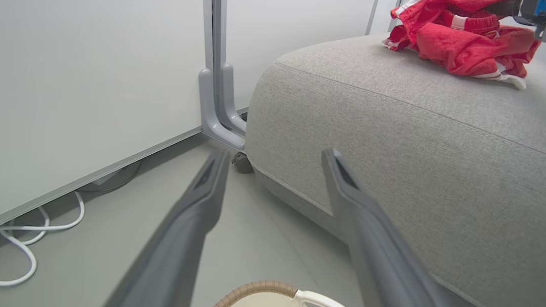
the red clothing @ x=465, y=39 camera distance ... 0.310 metres.
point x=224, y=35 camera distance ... 0.644 metres.
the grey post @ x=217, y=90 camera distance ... 0.720 metres.
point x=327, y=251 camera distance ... 0.515 metres.
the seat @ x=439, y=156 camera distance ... 0.285 metres.
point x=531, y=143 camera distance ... 0.244 metres.
